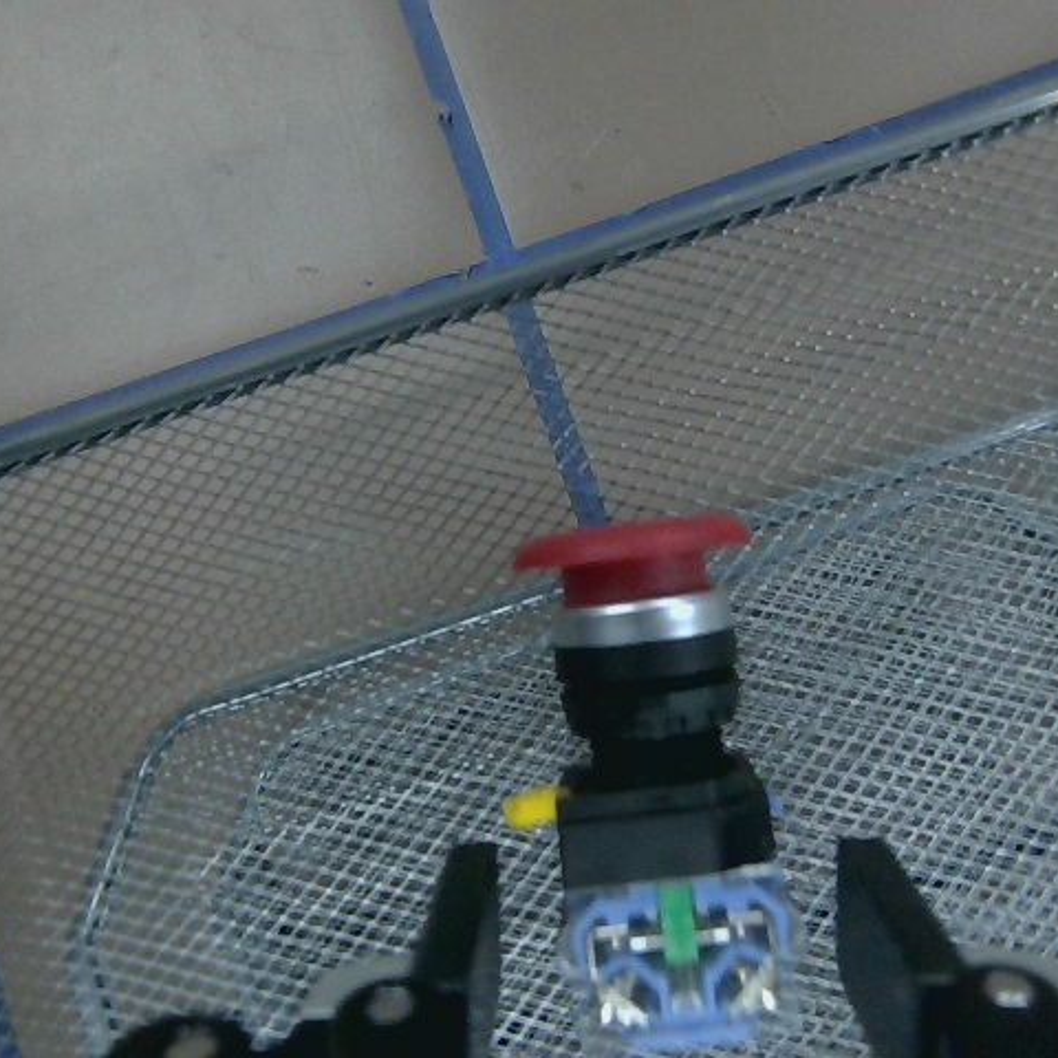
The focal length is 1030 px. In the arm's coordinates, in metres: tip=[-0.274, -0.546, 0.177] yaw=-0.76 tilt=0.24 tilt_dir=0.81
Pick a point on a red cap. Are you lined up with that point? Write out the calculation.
Red cap: at (642, 560)
Spot straight below the gripper: (654, 856)
Gap right in the image ≈ -0.001 m
Gap up in the image ≈ 0.057 m
Image right, in the arm's axes = (cos(yaw), sin(yaw)) = (cos(-0.76), sin(-0.76)) = (0.725, -0.689)
Image up, in the arm's axes = (-sin(yaw), cos(yaw)) = (0.689, 0.725)
Move = gap right · image right + gap up · image up = -0.001 · (0.725, -0.689) + 0.057 · (0.689, 0.725) = (0.039, 0.042) m
Target = tip + move = (-0.274, -0.546) + (0.039, 0.042) = (-0.235, -0.504) m
Distance to move = √(0.039² + 0.042²) = 0.057 m
Lined up (within 0.02 m)? 0.057 ≥ 0.02, so no
